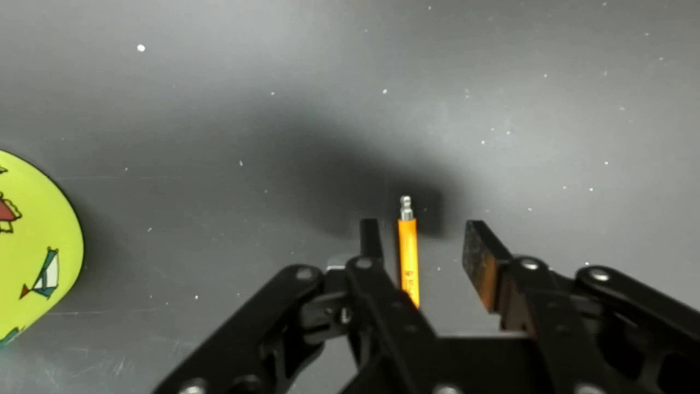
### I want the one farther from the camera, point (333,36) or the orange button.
not in this picture

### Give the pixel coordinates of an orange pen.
(409,254)

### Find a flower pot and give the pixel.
can't see any flower pot

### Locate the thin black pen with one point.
not in this picture

